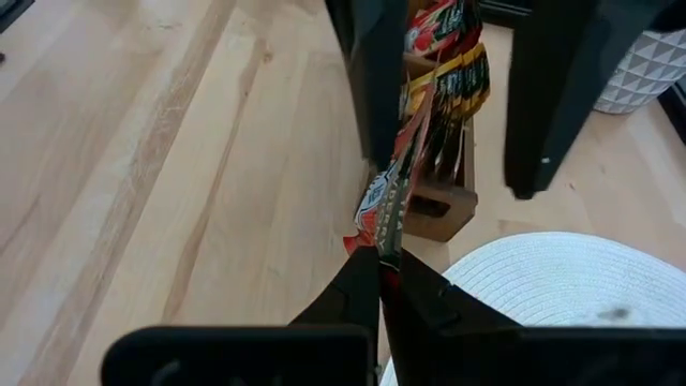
Let me know the depth of pixel column 284, row 246.
Options: 494 mm | 966 mm | 253 mm | 129 mm
=> 253 mm
For pixel column 268, row 108 and pixel column 134, row 195, whose distance to the camera is larger?
Options: pixel column 268, row 108 | pixel column 134, row 195
=> pixel column 268, row 108
does pixel column 684, row 278 exceed 100 mm in distance from the camera
Options: Yes | No
=> Yes
Is pixel column 76, row 147 farther from the camera than pixel column 301, row 65, or is it the other way around?
Options: pixel column 301, row 65 | pixel column 76, row 147
=> pixel column 301, row 65
Please tell me the depth of pixel column 4, row 171 as seen from the camera.
Options: 146 mm | 249 mm
=> 249 mm
